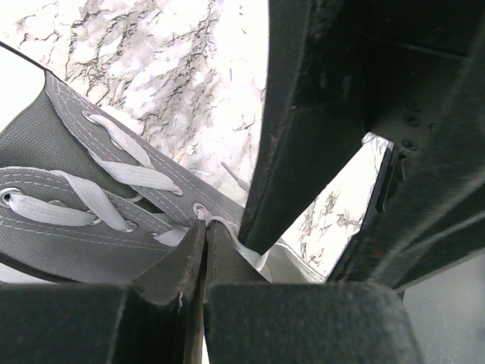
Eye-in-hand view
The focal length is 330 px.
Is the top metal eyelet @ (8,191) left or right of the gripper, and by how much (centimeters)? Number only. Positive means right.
-7.4
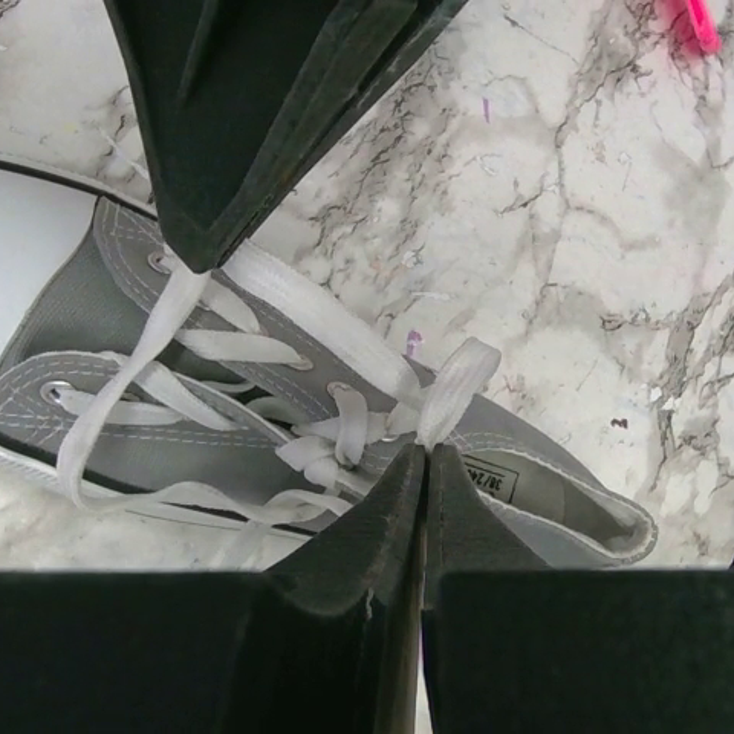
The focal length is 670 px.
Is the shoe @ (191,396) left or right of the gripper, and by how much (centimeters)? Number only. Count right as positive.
-6.7
